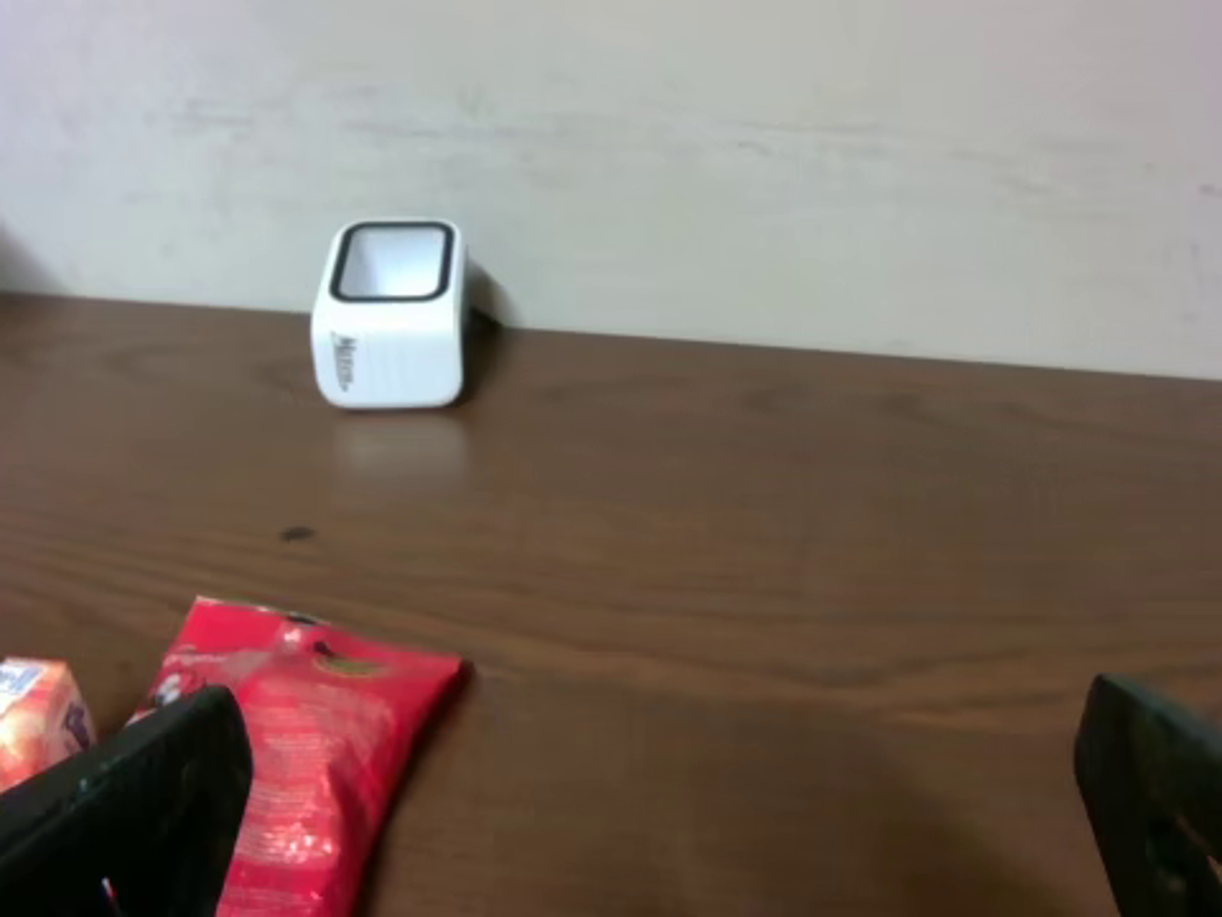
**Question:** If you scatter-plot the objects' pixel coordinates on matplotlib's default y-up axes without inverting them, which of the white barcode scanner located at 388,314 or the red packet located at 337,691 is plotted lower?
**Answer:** the white barcode scanner

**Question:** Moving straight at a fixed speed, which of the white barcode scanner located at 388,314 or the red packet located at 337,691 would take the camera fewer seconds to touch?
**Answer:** the red packet

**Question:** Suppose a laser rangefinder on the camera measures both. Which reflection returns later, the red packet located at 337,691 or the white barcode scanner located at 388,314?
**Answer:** the white barcode scanner

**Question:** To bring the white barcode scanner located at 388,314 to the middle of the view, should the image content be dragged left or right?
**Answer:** right

